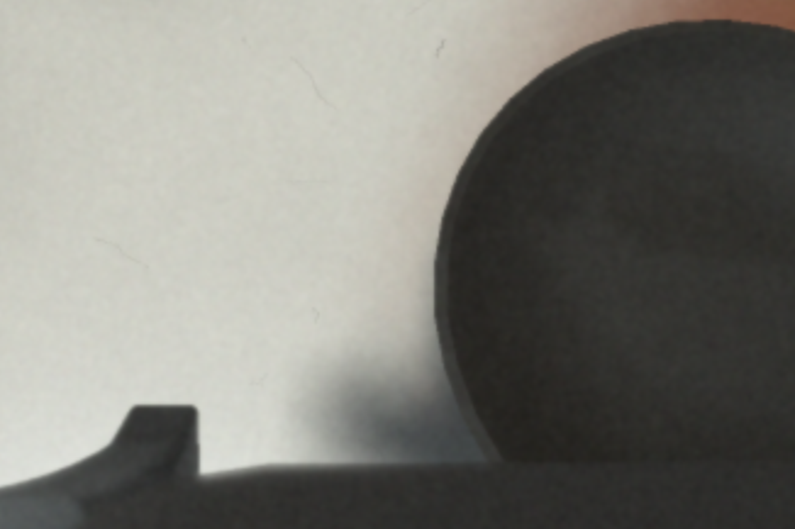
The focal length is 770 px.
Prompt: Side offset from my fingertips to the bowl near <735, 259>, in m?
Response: Estimate: 0.078 metres right.

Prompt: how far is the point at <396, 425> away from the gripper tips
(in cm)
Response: Roughly 9.1 centimetres.

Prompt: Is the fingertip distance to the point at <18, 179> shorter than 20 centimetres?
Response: Yep

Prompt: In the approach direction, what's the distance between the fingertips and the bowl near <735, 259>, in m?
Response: Around 0.084 metres forward.

